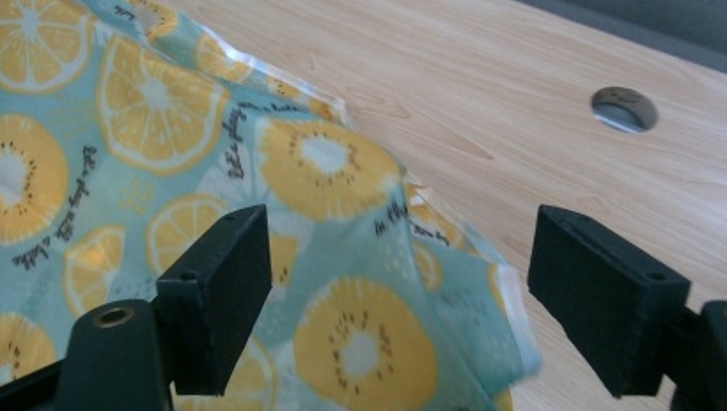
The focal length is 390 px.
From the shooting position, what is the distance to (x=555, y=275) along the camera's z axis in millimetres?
90

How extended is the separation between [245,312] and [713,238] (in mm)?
291

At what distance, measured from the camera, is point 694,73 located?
312 mm

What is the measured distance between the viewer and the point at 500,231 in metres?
0.246

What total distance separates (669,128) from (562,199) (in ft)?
0.372

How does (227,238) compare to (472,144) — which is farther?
(472,144)

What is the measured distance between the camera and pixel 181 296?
0.215 feet

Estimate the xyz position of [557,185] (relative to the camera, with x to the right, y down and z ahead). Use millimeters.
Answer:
(134, -14, 262)

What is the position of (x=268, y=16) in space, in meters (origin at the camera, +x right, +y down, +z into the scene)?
(-0.091, -0.182, 0.371)

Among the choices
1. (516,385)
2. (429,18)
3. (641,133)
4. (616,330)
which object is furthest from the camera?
(429,18)

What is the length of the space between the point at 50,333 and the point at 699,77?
1.621 feet

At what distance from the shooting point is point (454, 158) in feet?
0.907

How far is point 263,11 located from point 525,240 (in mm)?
321

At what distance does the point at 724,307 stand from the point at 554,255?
3.2 centimetres

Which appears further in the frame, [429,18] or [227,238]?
[429,18]

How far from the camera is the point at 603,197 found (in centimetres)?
25.6

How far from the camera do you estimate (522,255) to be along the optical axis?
0.781 ft

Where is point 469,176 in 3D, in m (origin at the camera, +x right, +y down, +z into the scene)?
(0.074, -0.020, 0.268)

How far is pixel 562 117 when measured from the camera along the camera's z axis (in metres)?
0.292

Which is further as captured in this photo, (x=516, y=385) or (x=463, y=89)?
(x=463, y=89)

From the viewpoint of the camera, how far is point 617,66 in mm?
320

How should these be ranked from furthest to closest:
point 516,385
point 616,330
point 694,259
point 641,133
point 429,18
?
point 429,18, point 641,133, point 694,259, point 516,385, point 616,330

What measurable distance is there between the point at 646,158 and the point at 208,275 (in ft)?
1.018
